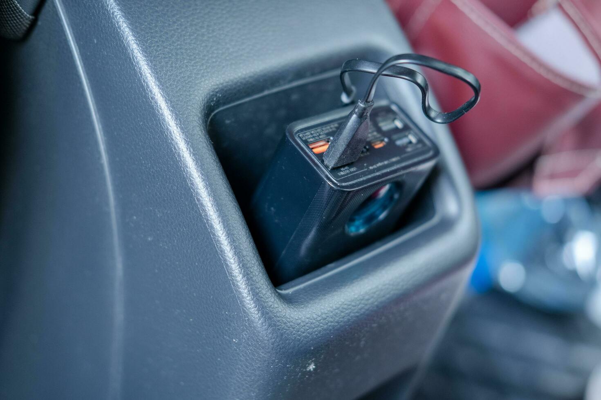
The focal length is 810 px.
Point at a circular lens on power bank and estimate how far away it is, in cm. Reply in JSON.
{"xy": [373, 209], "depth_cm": 51.1}
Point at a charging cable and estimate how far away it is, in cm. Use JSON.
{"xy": [363, 106], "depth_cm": 44.0}
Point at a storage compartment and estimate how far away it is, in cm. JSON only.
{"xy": [258, 148], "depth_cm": 51.0}
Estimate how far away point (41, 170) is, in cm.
53.7
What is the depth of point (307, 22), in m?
0.52
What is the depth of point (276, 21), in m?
0.51
